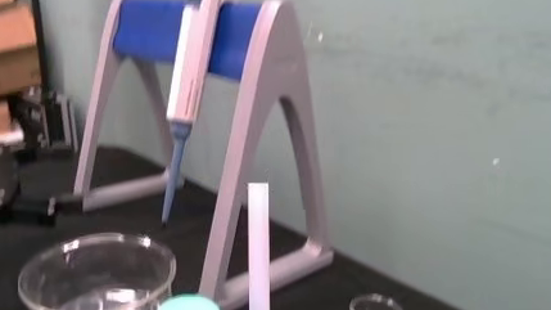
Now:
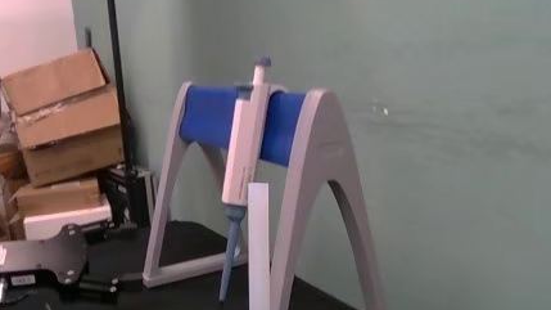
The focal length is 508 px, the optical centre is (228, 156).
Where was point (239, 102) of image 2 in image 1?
[188, 10]
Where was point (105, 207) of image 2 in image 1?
[18, 134]
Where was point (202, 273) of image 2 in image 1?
[140, 197]
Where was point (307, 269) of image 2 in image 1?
hidden
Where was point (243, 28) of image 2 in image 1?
out of view
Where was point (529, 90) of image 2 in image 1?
[463, 19]
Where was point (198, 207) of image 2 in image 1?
[121, 133]
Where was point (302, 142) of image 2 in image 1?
[258, 54]
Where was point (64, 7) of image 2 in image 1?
out of view
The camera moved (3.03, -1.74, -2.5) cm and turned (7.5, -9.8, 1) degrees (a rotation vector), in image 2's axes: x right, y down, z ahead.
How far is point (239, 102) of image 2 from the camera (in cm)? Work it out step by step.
In image 1: (188, 10)
Lens distortion: small
With the camera's turn undone = (188, 10) rotated by (-7.5, 9.8, -1) degrees = (273, 80)
Shift in x = 273 - 239 = 34 px
Pixels from centre = 273 - 228 = 45 px
Depth = (focal length * move right - pixels from centre * move ahead) / shift = (508 * 3.03 - 45 * (-2.5)) / 34 = (1539.24 - (-112.5)) / 34 = 1651.74 / 34 = 48.6 cm
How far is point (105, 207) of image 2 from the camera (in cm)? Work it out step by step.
In image 1: (18, 134)
Lens distortion: small
With the camera's turn undone = (18, 134) rotated by (-7.5, 9.8, -1) degrees = (114, 203)
Shift in x = 114 - 105 = 9 px, too small to triangulate
Estimated depth ≈ 182.7 cm
